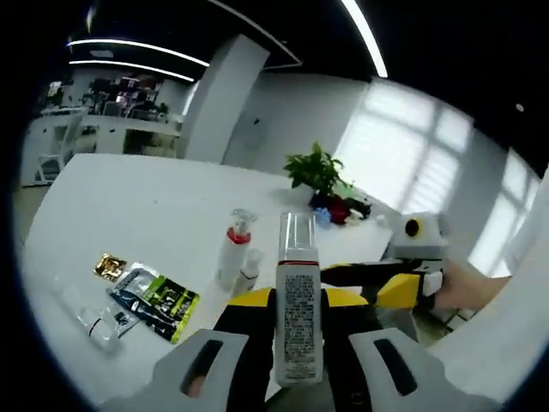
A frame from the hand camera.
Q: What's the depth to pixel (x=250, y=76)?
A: The depth is 2226 mm.
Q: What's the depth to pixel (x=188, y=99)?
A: The depth is 4324 mm.
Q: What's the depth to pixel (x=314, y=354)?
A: The depth is 84 mm.
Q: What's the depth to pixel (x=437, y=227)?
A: The depth is 179 mm.
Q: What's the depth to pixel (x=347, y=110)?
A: The depth is 2235 mm.
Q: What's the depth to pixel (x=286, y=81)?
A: The depth is 2701 mm.
